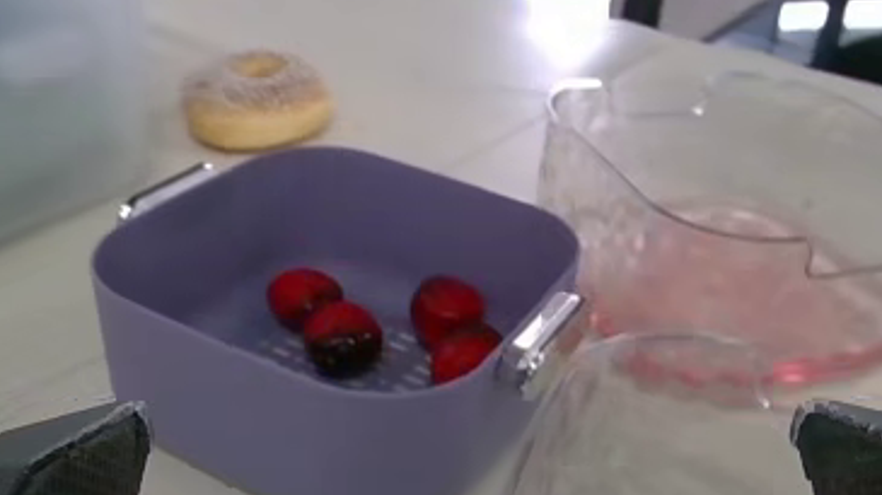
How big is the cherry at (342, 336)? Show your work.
Real size ≈ 3.0 cm
Endpoints: (326, 304), (361, 373)
Size in pixels = √((361 − 326)² + (373 − 304)²) = 77 px
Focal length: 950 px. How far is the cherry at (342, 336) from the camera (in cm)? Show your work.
Distance from the camera = focal length × real size ÷ size in pixels = 950 × 3.0 ÷ 77 = 37.0 cm
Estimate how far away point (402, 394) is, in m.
0.26
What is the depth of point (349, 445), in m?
0.27
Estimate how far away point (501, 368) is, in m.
0.28
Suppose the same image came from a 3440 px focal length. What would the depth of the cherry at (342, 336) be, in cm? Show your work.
Distance from the camera = focal length × real size ÷ size in pixels = 3440 × 3.0 ÷ 77 = 134.0 cm
